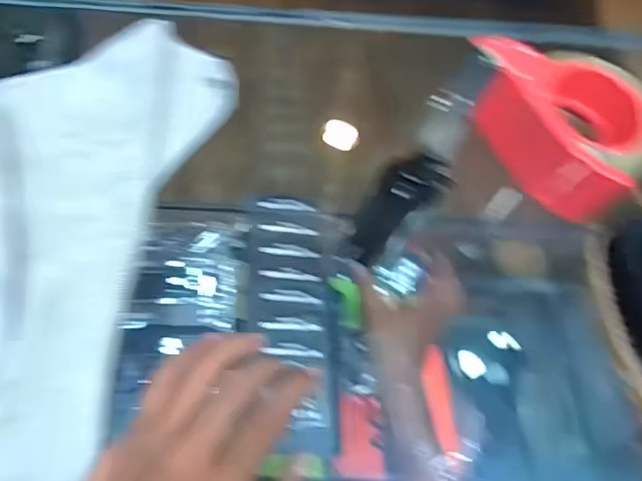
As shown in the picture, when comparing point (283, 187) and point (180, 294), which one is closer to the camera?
point (180, 294)

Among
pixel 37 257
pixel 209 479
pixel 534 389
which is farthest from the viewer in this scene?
pixel 534 389

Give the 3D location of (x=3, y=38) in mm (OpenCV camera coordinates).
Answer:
(-962, -618, 1530)

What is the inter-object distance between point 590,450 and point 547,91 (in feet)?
2.551

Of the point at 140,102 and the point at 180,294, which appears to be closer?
the point at 140,102

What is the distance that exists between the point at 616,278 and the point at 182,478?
0.315 metres

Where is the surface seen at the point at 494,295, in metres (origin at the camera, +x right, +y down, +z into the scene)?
(0.310, 0.102, 1.119)

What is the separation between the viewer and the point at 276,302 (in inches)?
26.23

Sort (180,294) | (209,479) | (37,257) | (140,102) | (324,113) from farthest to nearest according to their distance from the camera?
(324,113), (180,294), (140,102), (37,257), (209,479)

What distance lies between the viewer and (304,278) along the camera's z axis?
697mm

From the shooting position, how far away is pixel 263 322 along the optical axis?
646 millimetres

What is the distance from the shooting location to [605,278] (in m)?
0.420

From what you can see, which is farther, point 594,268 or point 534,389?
point 534,389

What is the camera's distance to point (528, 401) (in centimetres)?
107.8

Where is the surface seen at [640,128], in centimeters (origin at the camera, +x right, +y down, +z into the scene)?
(22.4, -8.1, 45.3)

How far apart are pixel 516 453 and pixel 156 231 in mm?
774

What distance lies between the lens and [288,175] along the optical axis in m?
0.834

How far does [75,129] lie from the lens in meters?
0.362

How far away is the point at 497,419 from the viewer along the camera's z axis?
42.86 inches

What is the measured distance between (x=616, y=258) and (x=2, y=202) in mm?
415

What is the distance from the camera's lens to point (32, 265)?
0.320 meters

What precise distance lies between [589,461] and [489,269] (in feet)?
1.149

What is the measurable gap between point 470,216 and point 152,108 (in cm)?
84.8
